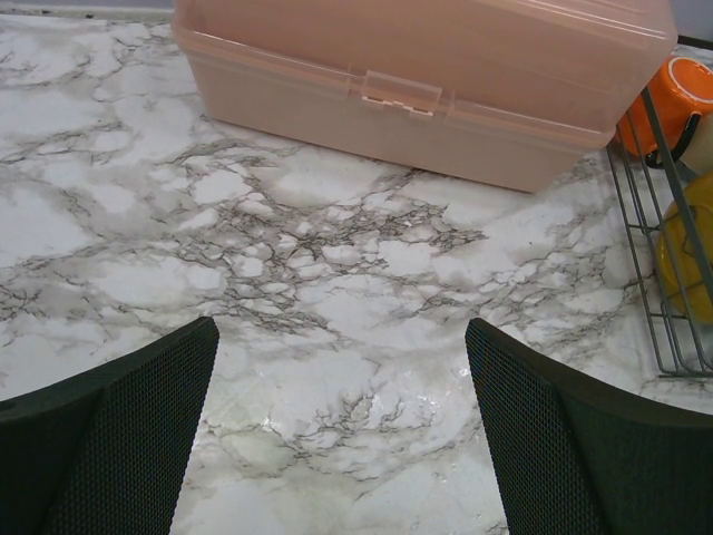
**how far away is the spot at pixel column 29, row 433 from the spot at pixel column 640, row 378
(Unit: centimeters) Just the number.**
51.4

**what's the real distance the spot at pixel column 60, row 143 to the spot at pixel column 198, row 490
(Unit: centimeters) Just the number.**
37.1

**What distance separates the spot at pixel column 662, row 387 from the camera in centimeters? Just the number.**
44.3

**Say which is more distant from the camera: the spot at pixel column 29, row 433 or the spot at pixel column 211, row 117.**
spot at pixel column 211, row 117

